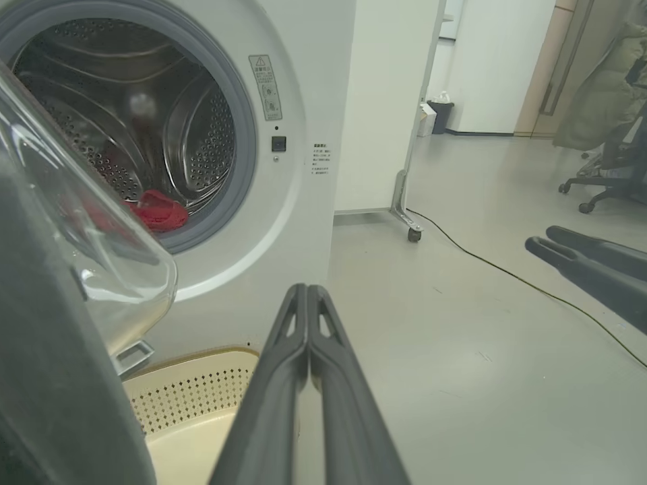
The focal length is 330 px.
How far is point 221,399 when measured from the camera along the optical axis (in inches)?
20.74

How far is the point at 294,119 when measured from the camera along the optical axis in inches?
16.97

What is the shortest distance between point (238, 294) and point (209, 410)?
0.675 feet

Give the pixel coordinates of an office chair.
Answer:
(646, 162)

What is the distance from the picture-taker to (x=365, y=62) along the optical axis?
1034mm

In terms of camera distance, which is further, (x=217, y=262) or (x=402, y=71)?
(x=402, y=71)

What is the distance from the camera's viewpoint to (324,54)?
0.39 meters

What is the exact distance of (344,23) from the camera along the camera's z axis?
383 millimetres

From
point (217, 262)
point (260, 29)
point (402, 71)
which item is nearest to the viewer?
point (260, 29)

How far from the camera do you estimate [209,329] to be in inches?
21.52

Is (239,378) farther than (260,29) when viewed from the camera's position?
Yes

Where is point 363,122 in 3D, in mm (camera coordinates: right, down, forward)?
(134, -403, 1129)

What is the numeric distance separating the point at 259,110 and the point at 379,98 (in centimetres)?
79.6

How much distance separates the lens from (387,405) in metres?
0.71

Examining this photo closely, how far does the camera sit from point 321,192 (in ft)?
1.59

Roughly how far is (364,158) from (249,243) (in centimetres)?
80.7

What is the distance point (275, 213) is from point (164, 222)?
0.17 m

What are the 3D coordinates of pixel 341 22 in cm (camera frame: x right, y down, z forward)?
(2.0, -25.0, 38.1)
